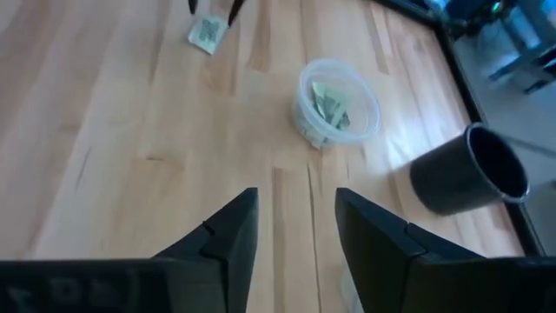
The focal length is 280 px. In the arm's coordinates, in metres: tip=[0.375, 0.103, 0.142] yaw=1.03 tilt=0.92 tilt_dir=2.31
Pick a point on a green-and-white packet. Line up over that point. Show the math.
Green-and-white packet: at (205, 36)
Spot straight below the gripper: (225, 262)
Error right in the image: about -0.048 m
Error up in the image: about 0.251 m
Image right, in the arm's axes = (cos(yaw), sin(yaw)) = (cos(1.03), sin(1.03)) = (0.515, 0.857)
Image up, in the arm's axes = (-sin(yaw), cos(yaw)) = (-0.857, 0.515)
Move = error right * image right + error up * image up = -0.048 * (0.515, 0.857) + 0.251 * (-0.857, 0.515) = (-0.240, 0.088) m
Goal = tip + move = (0.375, 0.103) + (-0.240, 0.088) = (0.135, 0.191) m
Distance to move = sqrt((-0.240)^2 + 0.088^2) = 0.256 m
Lined up already (within 0.02 m)? 0.256 >= 0.02, so no
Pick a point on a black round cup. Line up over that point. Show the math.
Black round cup: at (467, 175)
Spot straight below the gripper: (225, 262)
Error right in the image: about 0.251 m
Error up in the image: about 0.095 m
Image right, in the arm's axes = (cos(yaw), sin(yaw)) = (cos(1.03), sin(1.03)) = (0.515, 0.857)
Image up, in the arm's axes = (-sin(yaw), cos(yaw)) = (-0.857, 0.515)
Move = error right * image right + error up * image up = 0.251 * (0.515, 0.857) + 0.095 * (-0.857, 0.515) = (0.048, 0.264) m
Goal = tip + move = (0.375, 0.103) + (0.048, 0.264) = (0.423, 0.367) m
Distance to move = sqrt(0.048^2 + 0.264^2) = 0.268 m
Lined up already (within 0.02 m)? 0.268 >= 0.02, so no
